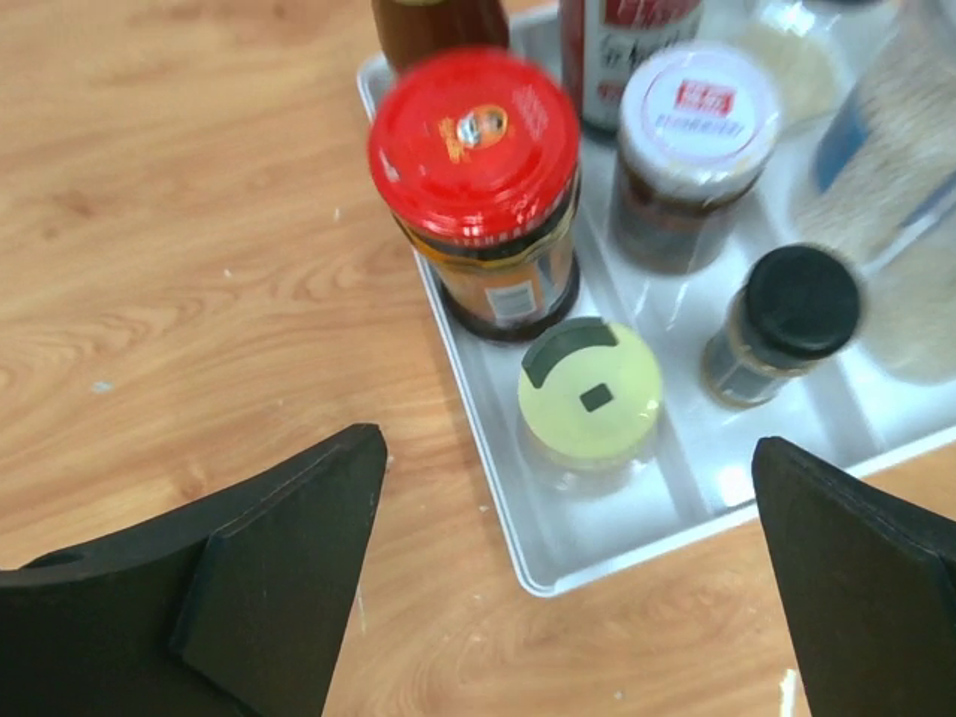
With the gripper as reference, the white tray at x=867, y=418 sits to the right.
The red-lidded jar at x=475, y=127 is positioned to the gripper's left.
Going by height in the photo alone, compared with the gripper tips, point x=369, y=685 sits lower.
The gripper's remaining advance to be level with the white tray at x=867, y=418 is 8 centimeters.
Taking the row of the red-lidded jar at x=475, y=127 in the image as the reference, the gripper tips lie below it.
